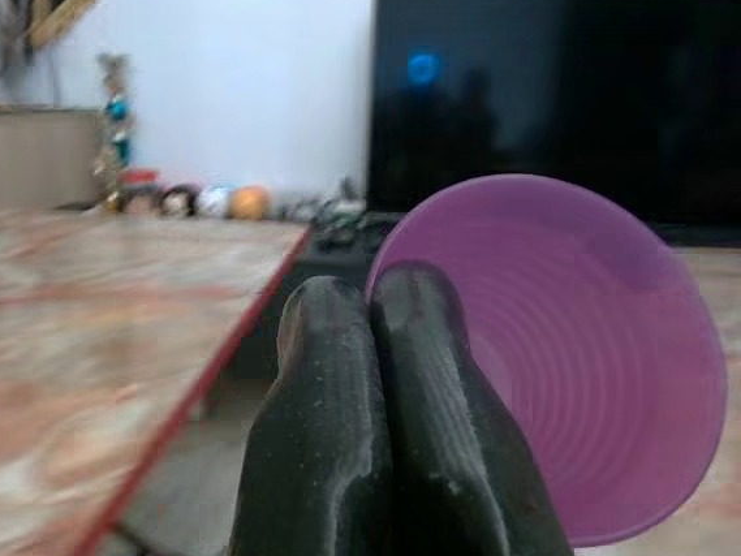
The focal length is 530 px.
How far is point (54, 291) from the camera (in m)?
0.610
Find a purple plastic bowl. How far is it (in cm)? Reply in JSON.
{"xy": [594, 339], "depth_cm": 12.9}
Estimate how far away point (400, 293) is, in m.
0.090
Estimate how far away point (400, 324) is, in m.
0.081
